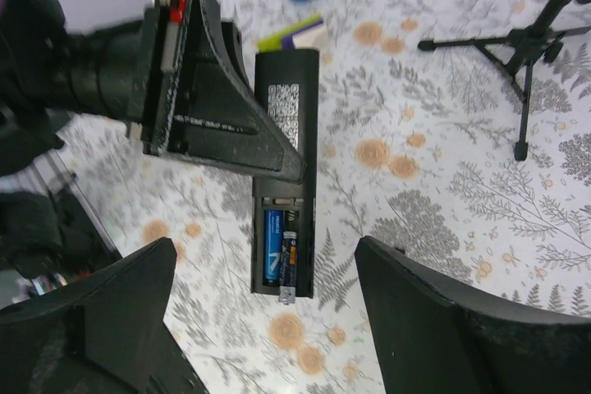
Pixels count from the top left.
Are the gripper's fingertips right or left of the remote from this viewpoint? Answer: left
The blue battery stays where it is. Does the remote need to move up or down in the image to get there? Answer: down
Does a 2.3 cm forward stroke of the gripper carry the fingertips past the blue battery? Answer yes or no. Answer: no
